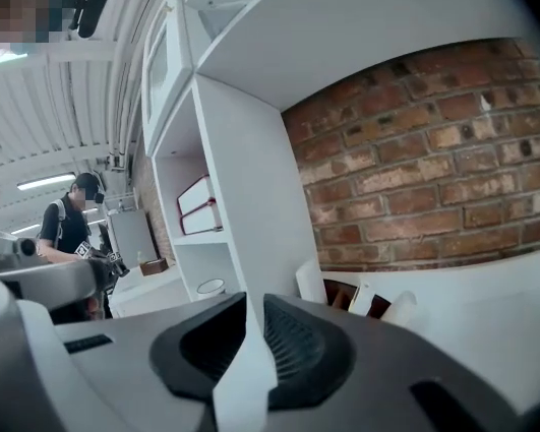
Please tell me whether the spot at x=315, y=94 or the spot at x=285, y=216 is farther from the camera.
The spot at x=315, y=94.
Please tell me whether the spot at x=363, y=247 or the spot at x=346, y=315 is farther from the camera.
The spot at x=363, y=247.
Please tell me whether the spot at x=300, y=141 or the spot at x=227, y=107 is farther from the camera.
The spot at x=300, y=141.
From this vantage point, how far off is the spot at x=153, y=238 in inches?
76.0 in.
